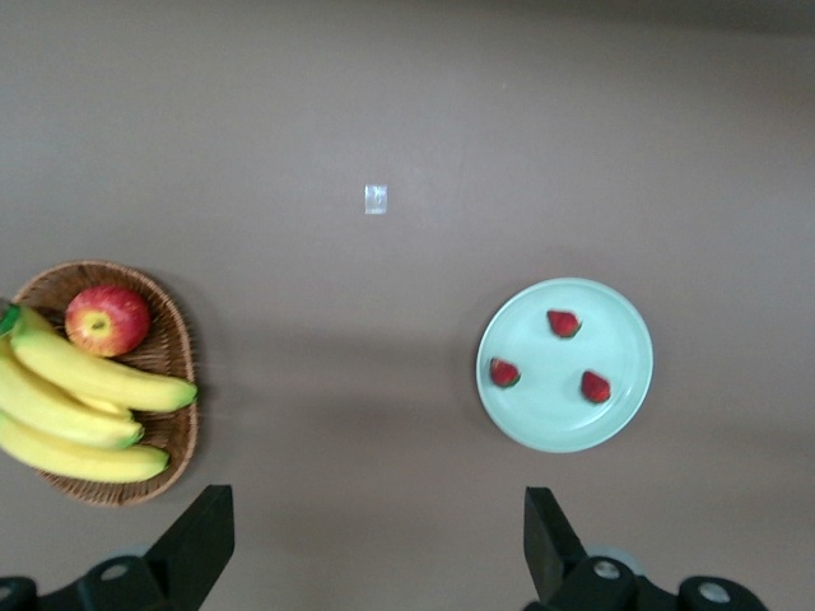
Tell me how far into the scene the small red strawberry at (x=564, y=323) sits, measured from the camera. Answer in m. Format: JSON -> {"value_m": 0.535}
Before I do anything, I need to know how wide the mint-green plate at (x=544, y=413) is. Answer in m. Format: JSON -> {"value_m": 0.196}
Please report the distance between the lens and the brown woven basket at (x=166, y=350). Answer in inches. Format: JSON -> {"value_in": 21.5}
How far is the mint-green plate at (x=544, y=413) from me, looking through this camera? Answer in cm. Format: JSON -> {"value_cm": 56.9}
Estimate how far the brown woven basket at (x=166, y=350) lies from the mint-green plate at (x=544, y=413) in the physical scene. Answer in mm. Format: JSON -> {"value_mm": 433}
